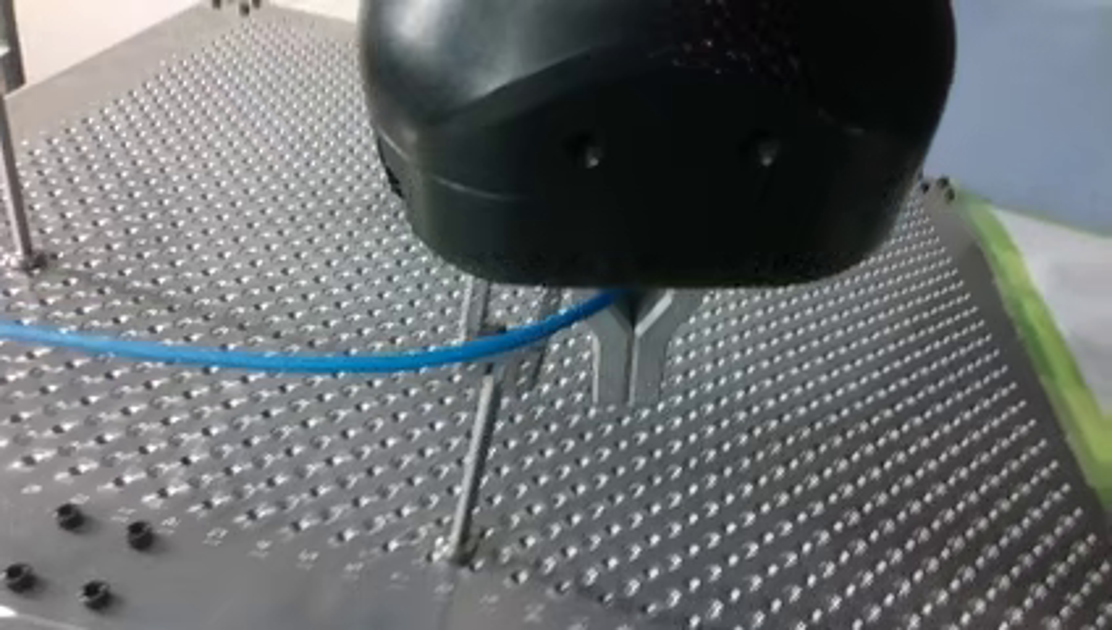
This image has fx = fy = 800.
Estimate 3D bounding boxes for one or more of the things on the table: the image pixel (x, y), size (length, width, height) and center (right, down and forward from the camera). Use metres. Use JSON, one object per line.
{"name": "metal rod", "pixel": [457, 547], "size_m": [0.011, 0.008, 0.101], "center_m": [-0.034, 0.068, 0.330]}

